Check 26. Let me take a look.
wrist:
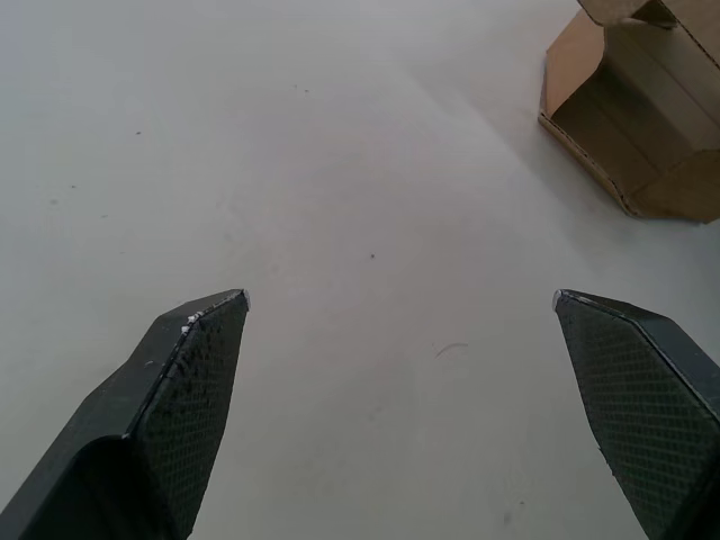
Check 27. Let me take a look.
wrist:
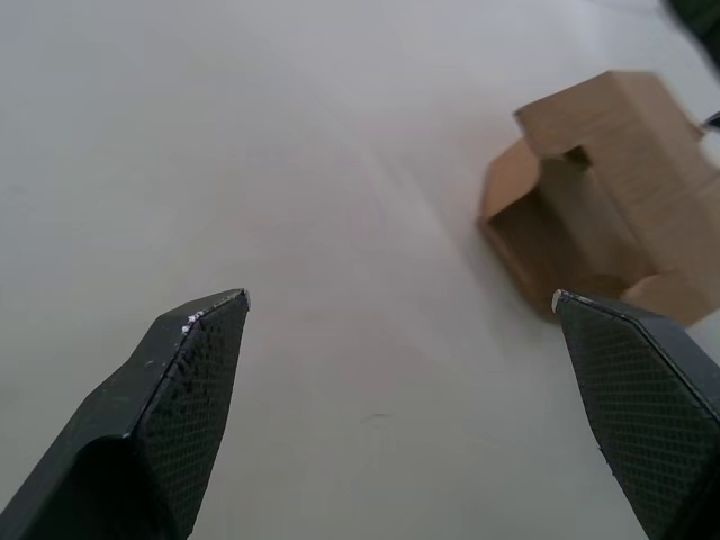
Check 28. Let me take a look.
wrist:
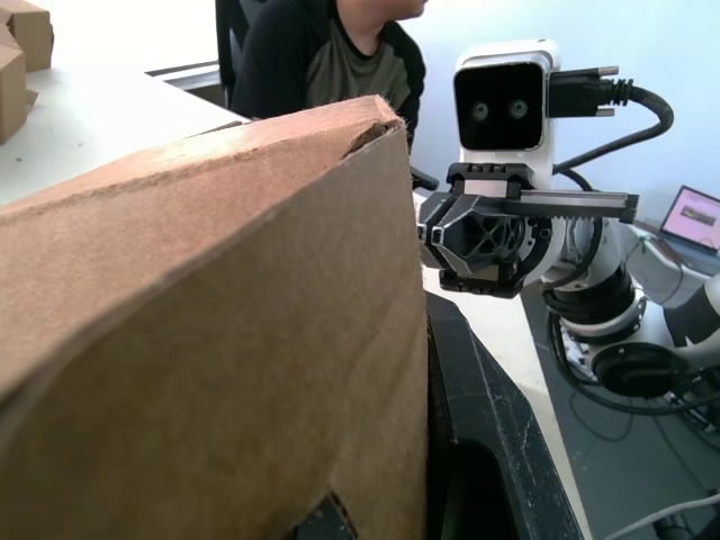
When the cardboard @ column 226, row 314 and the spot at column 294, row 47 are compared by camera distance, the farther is the spot at column 294, row 47.
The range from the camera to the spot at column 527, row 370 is 45.0cm.
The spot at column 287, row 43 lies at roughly 88.6cm from the camera.
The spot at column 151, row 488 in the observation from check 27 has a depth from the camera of 5.9cm.
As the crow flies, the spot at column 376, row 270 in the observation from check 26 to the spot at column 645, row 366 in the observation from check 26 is 9.5cm.
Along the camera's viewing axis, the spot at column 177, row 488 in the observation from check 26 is 6.4cm out.
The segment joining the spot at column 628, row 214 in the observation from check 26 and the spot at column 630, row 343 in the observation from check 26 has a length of 15.8cm.
